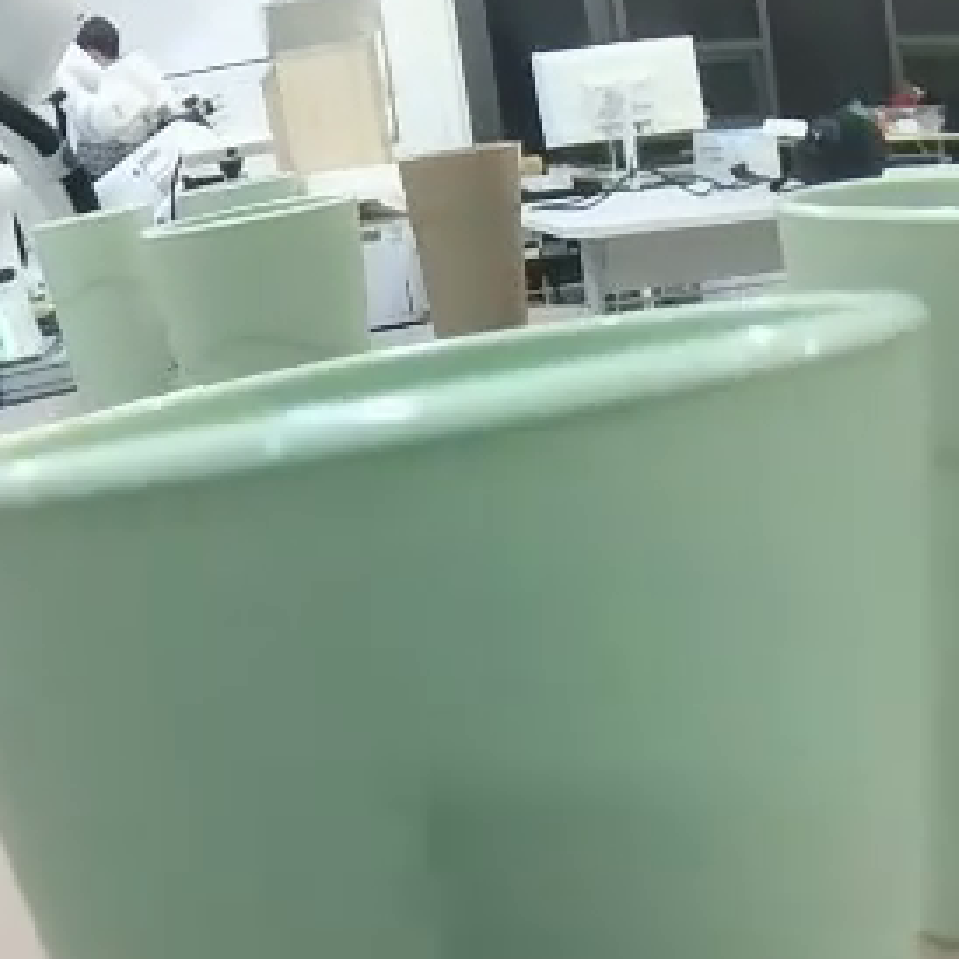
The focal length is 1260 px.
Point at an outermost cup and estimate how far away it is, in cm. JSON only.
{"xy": [453, 768], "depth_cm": 6.4}
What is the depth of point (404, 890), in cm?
6.7
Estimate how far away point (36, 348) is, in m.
2.404
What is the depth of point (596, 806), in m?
0.065
